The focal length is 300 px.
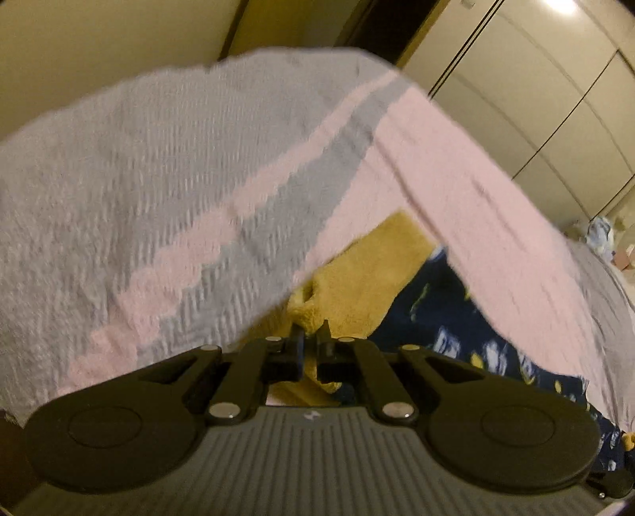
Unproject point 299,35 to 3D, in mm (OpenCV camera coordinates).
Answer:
(-94, -1557, 1665)

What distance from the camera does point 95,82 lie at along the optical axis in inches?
31.00

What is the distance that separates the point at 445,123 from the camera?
2.893ft

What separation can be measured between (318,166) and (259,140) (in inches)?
3.42

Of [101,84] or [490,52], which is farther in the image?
[490,52]

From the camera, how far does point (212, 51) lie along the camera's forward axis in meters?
1.276

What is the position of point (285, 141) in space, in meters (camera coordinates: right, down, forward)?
(-0.037, -0.158, 0.385)

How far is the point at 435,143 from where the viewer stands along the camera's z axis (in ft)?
2.307

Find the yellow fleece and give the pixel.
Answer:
[357,278]

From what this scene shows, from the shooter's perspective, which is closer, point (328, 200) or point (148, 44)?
point (328, 200)

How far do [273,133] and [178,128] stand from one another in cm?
13.9

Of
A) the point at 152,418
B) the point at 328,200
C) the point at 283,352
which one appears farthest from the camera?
the point at 328,200

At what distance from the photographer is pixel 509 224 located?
66.8 centimetres

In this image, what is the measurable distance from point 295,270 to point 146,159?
0.581 ft

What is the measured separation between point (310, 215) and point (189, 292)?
16.2 centimetres

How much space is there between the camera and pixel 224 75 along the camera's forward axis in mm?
429

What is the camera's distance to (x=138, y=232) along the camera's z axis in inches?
7.63

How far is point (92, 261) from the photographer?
163 millimetres
